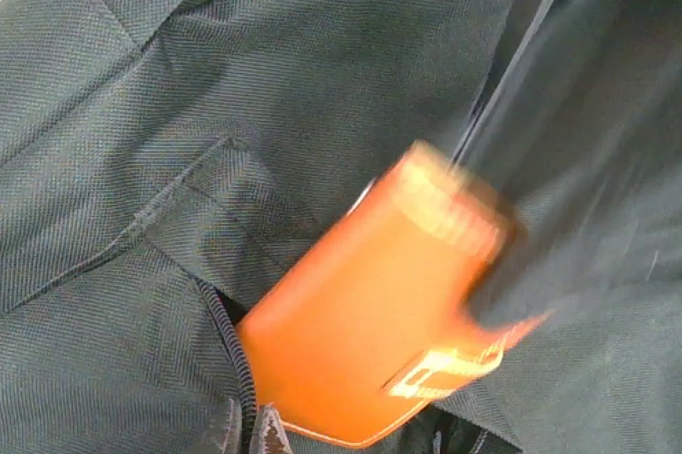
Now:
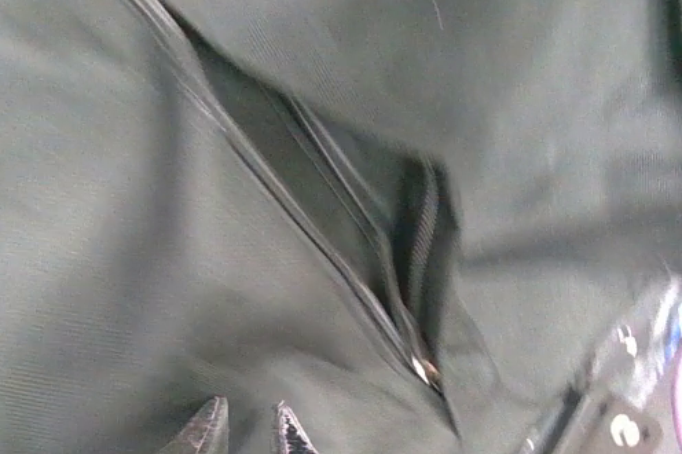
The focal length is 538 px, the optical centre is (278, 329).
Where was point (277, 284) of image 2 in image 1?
hidden
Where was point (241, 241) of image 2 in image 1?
hidden
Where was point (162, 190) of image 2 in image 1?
hidden
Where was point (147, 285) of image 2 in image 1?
hidden
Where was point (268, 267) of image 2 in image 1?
hidden
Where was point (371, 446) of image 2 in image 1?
out of view
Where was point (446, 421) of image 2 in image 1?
out of view
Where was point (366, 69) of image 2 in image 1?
hidden
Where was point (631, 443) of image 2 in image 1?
out of view
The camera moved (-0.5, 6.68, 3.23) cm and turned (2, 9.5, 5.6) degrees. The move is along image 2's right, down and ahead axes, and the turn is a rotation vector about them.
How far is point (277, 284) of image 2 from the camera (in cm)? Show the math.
Same point in image 1: hidden, so can't triangulate
Estimated depth ≈ 19.7 cm
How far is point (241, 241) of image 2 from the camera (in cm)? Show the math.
Same point in image 1: hidden, so can't triangulate
Estimated depth ≈ 19.0 cm
